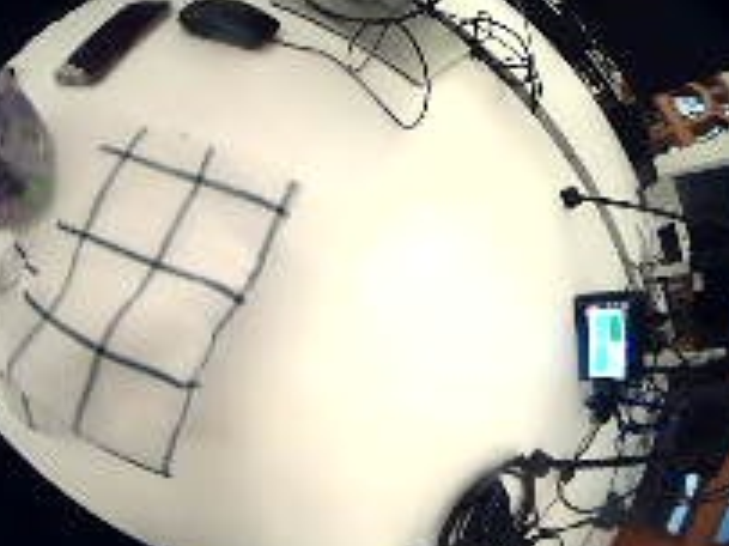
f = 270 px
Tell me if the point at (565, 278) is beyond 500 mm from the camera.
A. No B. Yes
A.
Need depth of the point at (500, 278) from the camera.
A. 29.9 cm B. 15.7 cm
A.
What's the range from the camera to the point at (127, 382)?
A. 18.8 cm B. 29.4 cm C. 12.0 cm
C.
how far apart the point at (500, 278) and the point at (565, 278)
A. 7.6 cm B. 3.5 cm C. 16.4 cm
C.
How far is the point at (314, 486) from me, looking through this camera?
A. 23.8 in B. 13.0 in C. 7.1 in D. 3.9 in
C.
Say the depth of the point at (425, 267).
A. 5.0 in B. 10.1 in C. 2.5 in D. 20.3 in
B.
